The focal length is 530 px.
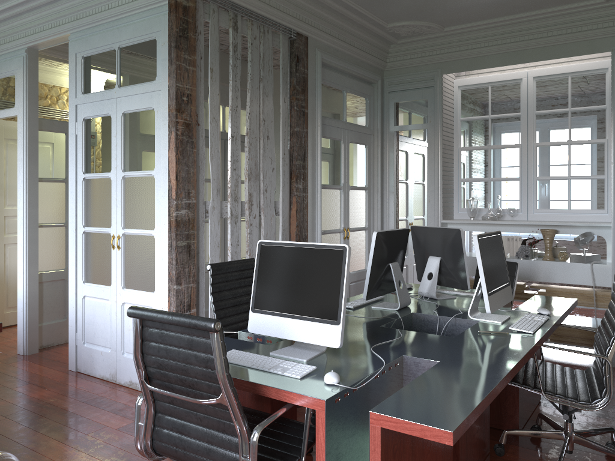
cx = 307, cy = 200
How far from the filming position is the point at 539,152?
5136mm

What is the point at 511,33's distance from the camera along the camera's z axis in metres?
4.84

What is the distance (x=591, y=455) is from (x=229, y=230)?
2.56 meters

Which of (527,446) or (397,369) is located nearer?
(397,369)

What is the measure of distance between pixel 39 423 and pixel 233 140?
7.25 ft

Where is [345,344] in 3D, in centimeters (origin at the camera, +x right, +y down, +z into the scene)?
(17, 66, 245)

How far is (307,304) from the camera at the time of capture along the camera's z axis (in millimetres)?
2241

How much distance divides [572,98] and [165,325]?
14.9 ft

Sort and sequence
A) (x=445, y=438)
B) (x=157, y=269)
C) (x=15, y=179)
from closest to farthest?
(x=445, y=438)
(x=157, y=269)
(x=15, y=179)

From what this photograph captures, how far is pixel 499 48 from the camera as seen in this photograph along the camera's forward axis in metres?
4.93

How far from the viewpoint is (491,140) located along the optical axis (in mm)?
5388

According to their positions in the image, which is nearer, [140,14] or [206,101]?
[140,14]

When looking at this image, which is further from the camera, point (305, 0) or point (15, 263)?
point (15, 263)

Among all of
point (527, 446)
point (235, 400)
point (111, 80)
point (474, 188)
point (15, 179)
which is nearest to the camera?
point (235, 400)

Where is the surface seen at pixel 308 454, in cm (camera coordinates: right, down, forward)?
(0, 140, 293)

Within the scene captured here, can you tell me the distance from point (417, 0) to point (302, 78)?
3.62 feet

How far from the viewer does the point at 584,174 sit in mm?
4920

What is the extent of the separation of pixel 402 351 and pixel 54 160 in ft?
13.6

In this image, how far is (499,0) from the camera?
4.26 metres

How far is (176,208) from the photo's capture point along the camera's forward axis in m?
3.29

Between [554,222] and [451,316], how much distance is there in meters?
2.23

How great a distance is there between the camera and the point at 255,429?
172 centimetres

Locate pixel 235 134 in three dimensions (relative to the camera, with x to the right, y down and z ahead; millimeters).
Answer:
(-517, -476, 3800)
